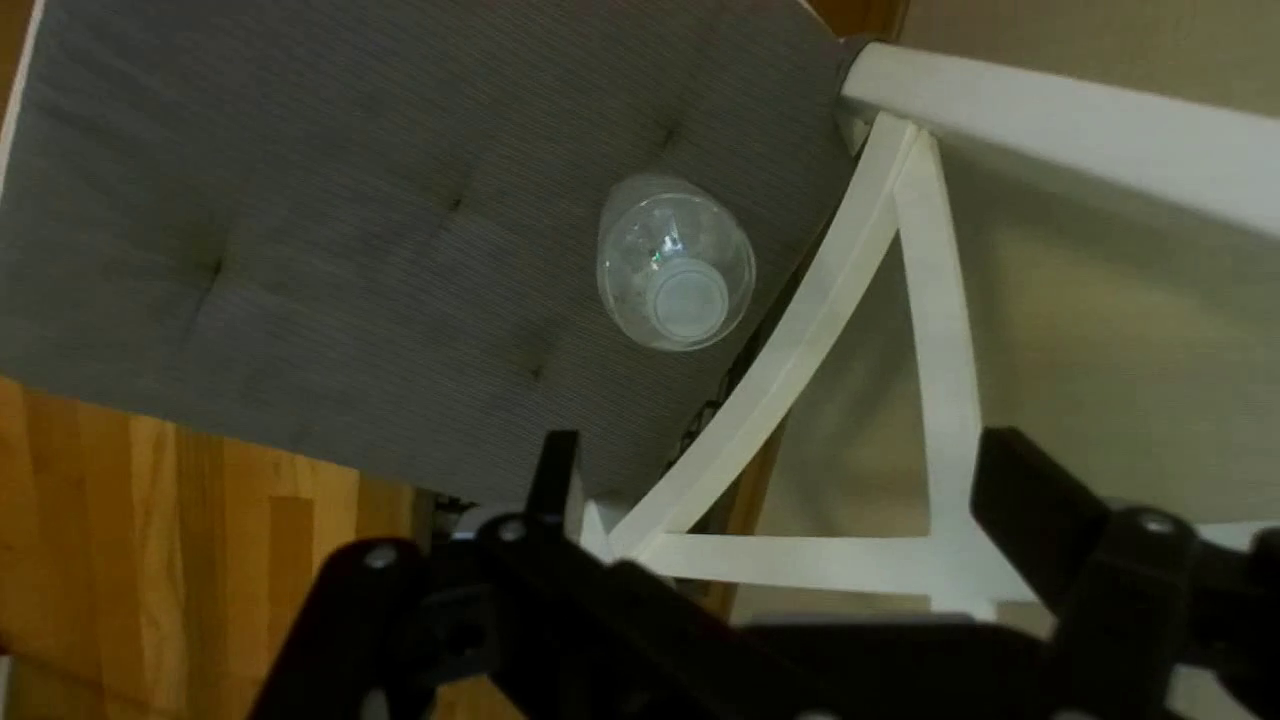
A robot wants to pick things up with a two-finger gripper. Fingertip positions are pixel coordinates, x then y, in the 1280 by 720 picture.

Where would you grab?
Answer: [[649, 351], [711, 187]]

